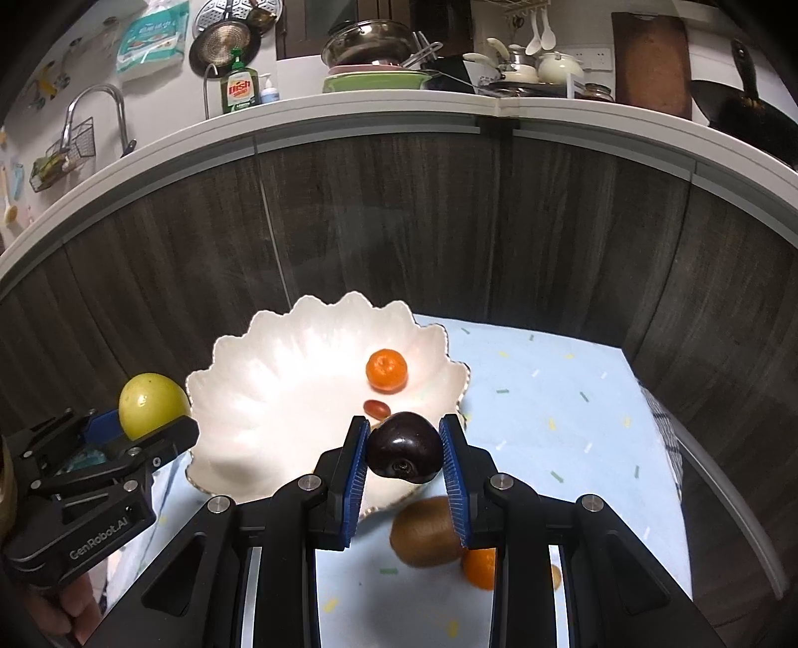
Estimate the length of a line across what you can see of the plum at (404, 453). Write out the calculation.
True span ~ 2.6 cm
Edges: (399, 479), (413, 412)
Span in the image = sqrt((413 - 399)**2 + (479 - 412)**2) = 68 px
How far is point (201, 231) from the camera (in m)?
0.39
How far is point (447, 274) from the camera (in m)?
0.64
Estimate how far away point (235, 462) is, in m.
0.26
